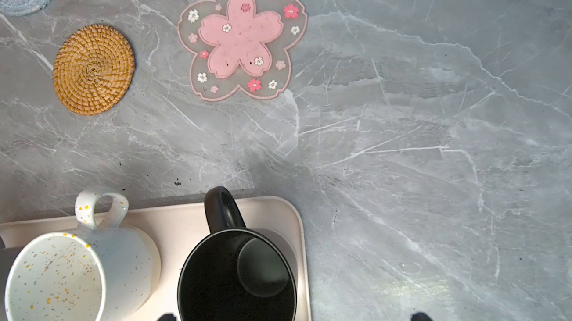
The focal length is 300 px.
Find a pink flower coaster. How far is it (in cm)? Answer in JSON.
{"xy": [239, 30], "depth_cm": 34.8}
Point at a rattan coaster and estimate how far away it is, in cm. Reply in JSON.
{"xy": [93, 65], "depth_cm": 36.2}
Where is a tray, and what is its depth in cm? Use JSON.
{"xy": [175, 226], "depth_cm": 32.7}
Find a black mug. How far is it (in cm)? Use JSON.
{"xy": [237, 287], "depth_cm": 29.5}
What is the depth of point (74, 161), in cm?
35.5
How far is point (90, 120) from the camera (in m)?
0.359
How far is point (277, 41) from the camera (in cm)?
34.1
